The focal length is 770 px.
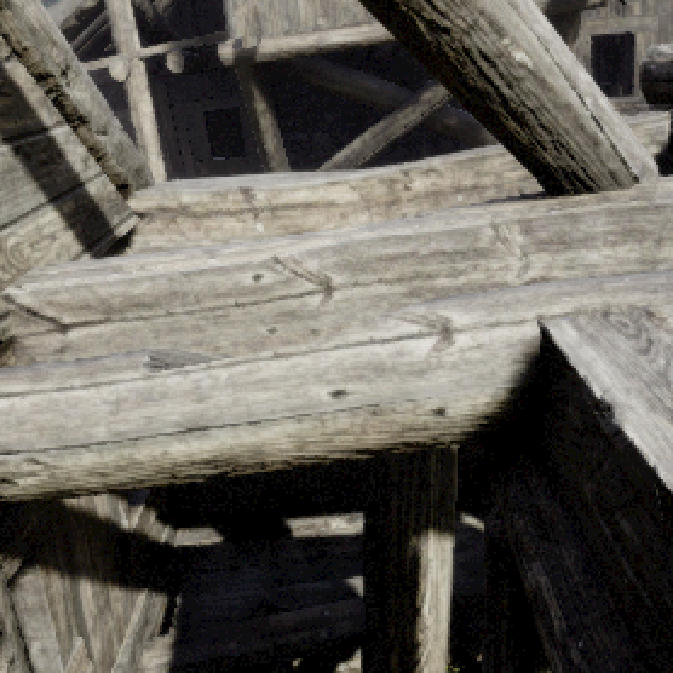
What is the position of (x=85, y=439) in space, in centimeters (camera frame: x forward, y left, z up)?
(226, 74, -32)

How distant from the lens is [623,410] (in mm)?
1748

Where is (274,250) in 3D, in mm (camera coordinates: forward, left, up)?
(3805, 294, 365)

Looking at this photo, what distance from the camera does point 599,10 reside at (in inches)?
547

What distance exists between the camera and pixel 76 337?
12.6ft

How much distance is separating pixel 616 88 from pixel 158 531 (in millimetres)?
14321

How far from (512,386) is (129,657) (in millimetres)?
4400

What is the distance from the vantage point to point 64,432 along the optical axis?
226 centimetres

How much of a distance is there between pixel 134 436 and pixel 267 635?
12.9ft

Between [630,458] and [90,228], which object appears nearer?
[630,458]

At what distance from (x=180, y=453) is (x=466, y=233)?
192 centimetres

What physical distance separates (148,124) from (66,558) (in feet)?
37.1

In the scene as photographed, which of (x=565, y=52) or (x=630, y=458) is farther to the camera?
(x=565, y=52)

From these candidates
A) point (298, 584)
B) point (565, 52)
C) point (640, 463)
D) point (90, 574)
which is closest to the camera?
point (640, 463)

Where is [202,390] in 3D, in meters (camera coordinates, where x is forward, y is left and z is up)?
(2.26, 0.39, -0.17)

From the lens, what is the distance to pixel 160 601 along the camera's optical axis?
6471 millimetres

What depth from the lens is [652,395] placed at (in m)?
1.79

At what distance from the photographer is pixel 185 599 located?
6364mm

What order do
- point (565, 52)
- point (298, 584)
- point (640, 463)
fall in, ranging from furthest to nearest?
point (298, 584)
point (565, 52)
point (640, 463)

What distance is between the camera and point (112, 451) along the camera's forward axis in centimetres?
228

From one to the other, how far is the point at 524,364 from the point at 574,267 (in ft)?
5.36

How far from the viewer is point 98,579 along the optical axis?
5016mm
